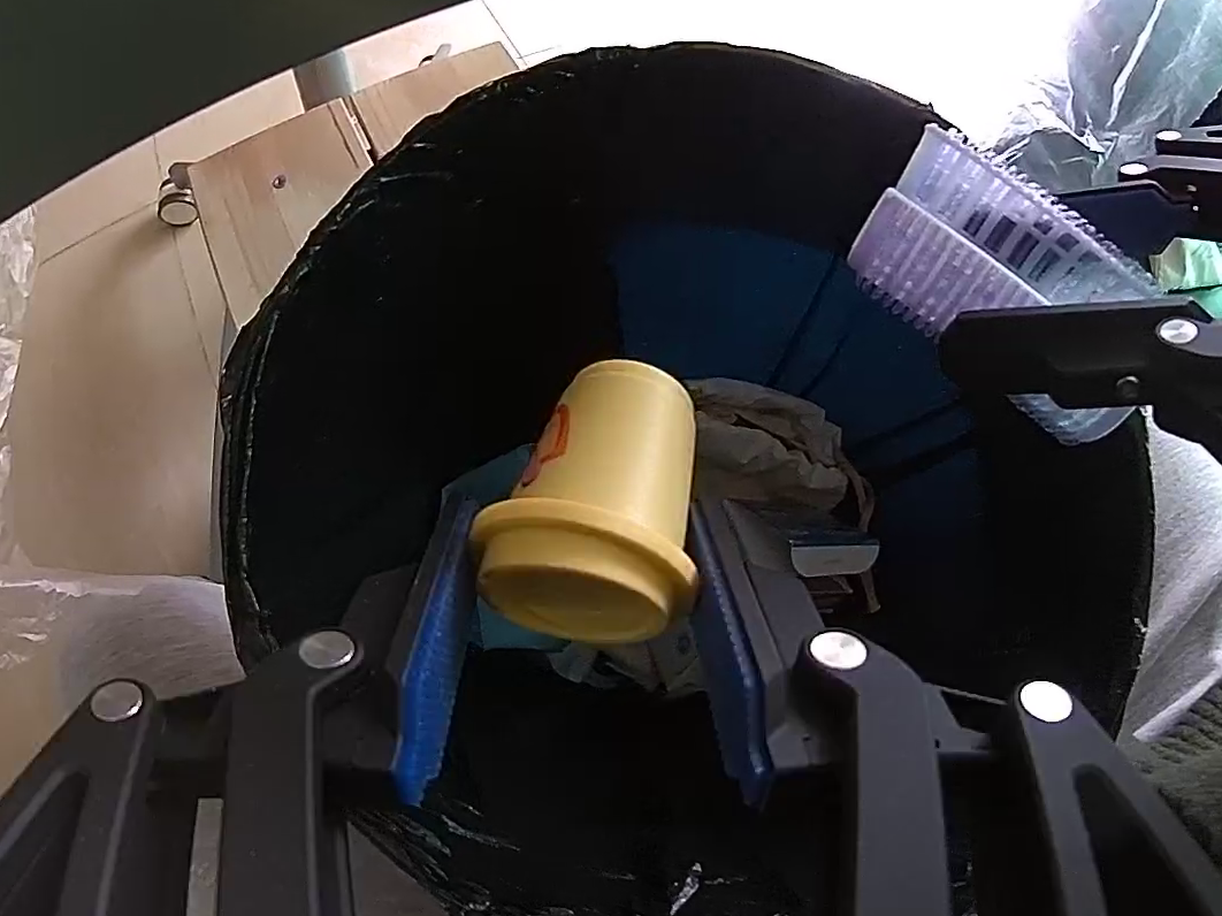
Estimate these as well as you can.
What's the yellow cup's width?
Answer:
2.9 cm.
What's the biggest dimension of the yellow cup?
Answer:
4.5 cm.
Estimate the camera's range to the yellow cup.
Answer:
9.2 cm.
